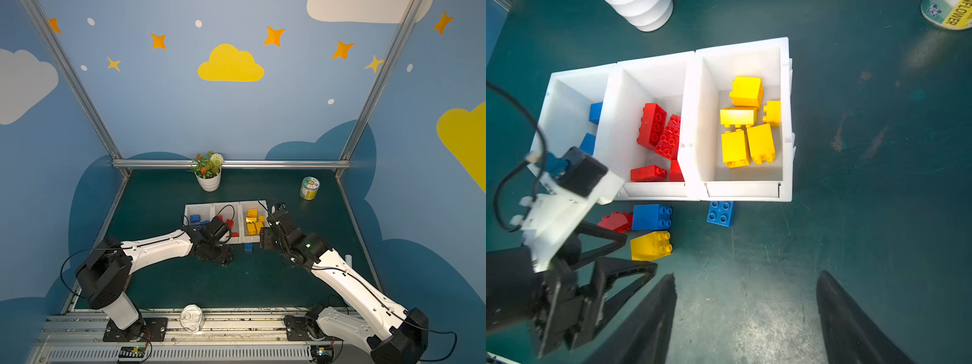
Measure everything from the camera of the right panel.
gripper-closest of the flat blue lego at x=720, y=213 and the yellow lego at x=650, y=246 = flat blue lego
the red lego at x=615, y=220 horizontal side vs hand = left
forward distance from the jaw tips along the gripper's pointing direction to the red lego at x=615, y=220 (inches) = 6.6
